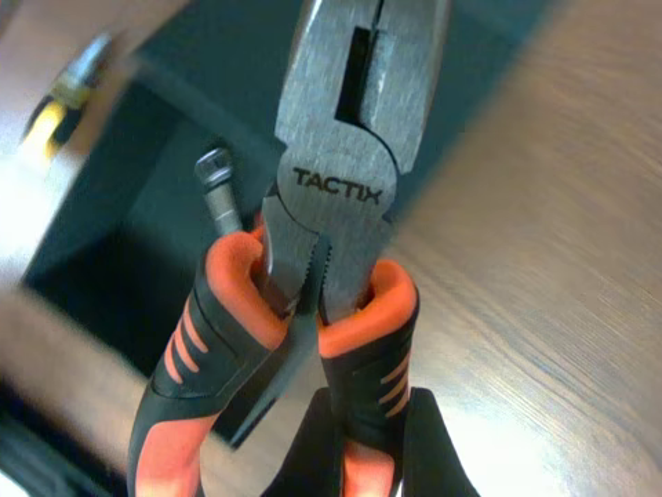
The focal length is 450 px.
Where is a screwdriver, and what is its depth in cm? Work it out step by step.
Location: (55, 118)
Edge pixels: (31, 158), (108, 33)
Apparent size = sqrt((108 - 31)^2 + (158 - 33)^2) = 147 px
True size: about 12.1 cm
Depth = focal length * true size / apparent size = 450 * 12.1 / 147 = 37.0 cm
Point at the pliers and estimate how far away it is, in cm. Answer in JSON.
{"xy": [218, 361], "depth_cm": 8.0}
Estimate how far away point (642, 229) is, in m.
0.329
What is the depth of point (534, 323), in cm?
34.9
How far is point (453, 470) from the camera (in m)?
0.061
